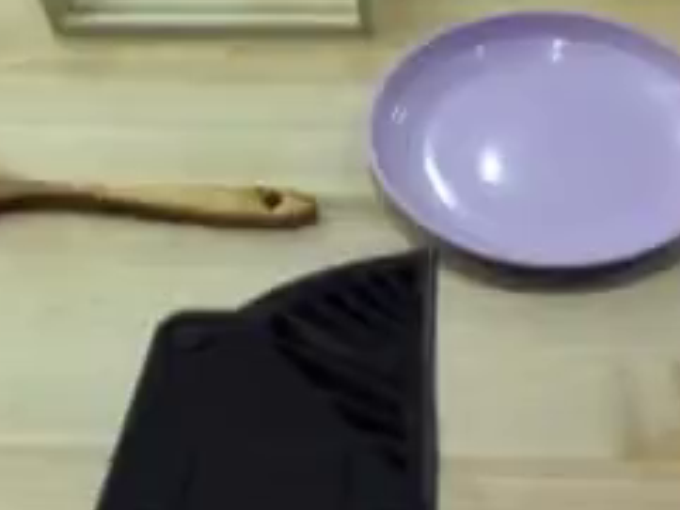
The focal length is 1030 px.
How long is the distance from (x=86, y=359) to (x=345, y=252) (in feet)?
0.387

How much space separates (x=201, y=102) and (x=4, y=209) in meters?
0.110

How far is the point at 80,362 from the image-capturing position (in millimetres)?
441

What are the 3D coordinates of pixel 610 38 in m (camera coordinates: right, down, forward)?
(0.142, -0.114, 0.522)

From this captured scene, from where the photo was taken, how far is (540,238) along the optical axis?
0.458 m

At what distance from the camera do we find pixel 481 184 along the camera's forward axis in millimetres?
481

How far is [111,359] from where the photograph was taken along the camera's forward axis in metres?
0.441

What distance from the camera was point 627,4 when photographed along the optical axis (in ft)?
1.868

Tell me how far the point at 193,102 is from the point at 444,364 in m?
0.208

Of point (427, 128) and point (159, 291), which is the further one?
point (427, 128)

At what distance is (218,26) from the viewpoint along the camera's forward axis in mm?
574

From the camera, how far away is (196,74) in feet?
1.825

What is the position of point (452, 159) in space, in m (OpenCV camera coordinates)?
(0.055, -0.047, 0.494)

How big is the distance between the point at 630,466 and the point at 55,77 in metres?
0.361

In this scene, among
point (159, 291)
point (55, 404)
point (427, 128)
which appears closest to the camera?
point (55, 404)

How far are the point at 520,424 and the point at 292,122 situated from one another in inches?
8.03

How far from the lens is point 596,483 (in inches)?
15.17

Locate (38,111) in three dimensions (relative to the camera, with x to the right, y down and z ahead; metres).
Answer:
(-0.155, -0.075, 0.547)

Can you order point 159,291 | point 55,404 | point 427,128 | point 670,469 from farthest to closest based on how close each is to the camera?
point 427,128
point 159,291
point 55,404
point 670,469

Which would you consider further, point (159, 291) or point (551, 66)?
point (551, 66)

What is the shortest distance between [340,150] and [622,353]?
173 millimetres

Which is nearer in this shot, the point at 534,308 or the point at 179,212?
the point at 534,308

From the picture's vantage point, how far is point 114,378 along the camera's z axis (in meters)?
0.434
